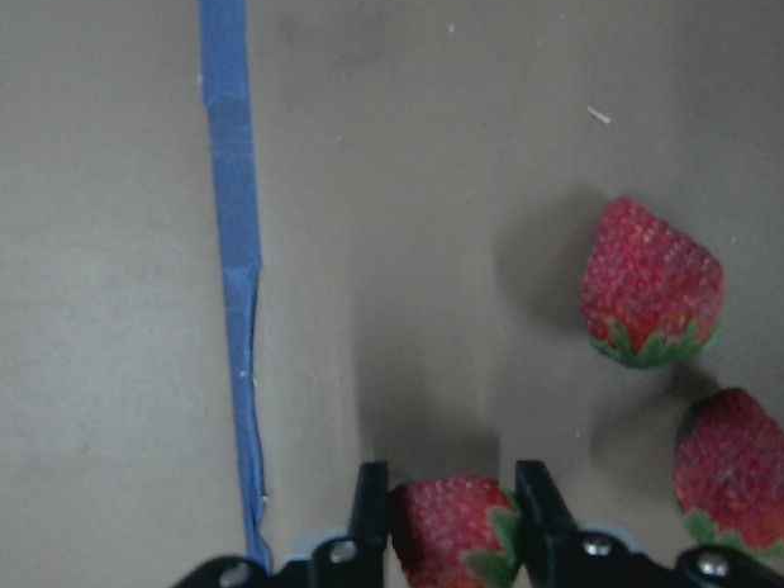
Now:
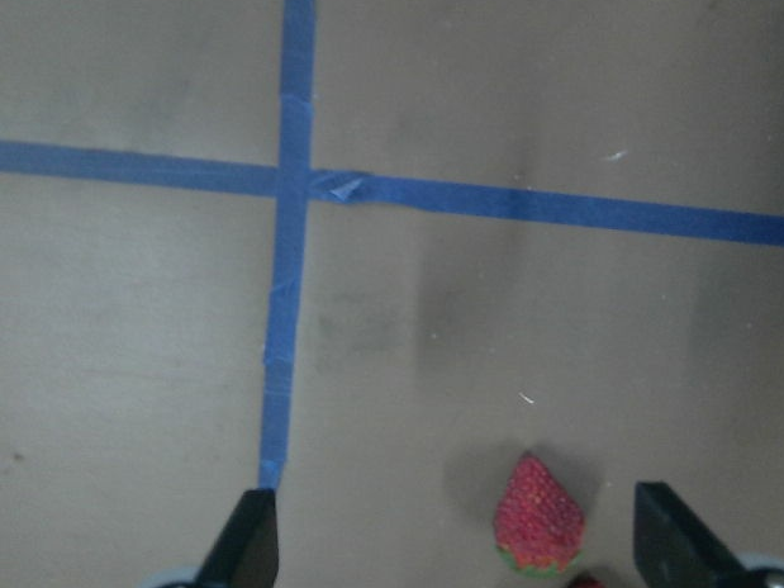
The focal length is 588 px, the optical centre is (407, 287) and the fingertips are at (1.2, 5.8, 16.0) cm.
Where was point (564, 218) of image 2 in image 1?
out of view
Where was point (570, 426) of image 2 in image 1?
[667, 155]
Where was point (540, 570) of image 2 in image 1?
[670, 343]
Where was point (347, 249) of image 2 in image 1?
out of view
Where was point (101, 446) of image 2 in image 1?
out of view
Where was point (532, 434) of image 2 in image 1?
[615, 174]
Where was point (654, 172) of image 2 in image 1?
out of view
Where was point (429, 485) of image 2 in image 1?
[478, 276]
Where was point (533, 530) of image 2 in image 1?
[648, 277]
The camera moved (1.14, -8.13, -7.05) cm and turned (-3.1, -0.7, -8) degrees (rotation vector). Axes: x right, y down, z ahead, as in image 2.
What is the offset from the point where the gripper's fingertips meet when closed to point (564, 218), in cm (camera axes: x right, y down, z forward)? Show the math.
In image 1: out of view, so can't triangulate
Estimated depth ≈ 19.2 cm
Right of the camera = (x - centre x) * depth / focal length = (564 - 407) * 19.2 / 588 = 5.1 cm
Down from the camera = (y - centre y) * depth / focal length = (218 - 287) * 19.2 / 588 = -2.3 cm
From the fingertips = (right, down, depth) - fingertips = (5.1, -2.3, 19.2) - (1.2, 5.8, 16.0) = (3.9, -8.1, 3.2) cm
Is that point where the fingertips would close? no
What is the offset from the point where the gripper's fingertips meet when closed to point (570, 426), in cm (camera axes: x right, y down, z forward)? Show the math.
In image 1: (667, 155)
Lens distortion: small
With the camera's turn undone = (667, 155) rotated by (3.1, 0.7, 8) degrees = (697, 159)
Disparity in y = 159 - 426 = -267 px
Pixels from centre = 159 - 287 = -128 px
Depth = (focal length * move down - pixels from centre * move ahead) / disparity = (588 * (-8.13) - (-128) * (-7.05)) / (-267) = (-4780.44 - 902.4) / (-267) = -5682.84 / (-267) = 21.3 cm
Right of the camera = (x - centre x) * depth / focal length = (570 - 407) * 21.3 / 588 = 5.9 cm
Down from the camera = (y - centre y) * depth / focal length = (426 - 287) * 21.3 / 588 = 5.0 cm
From the fingertips = (right, down, depth) - fingertips = (5.9, 5.0, 21.3) - (1.2, 5.8, 16.0) = (4.7, -0.8, 5.3) cm
Is that point where the fingertips would close? no
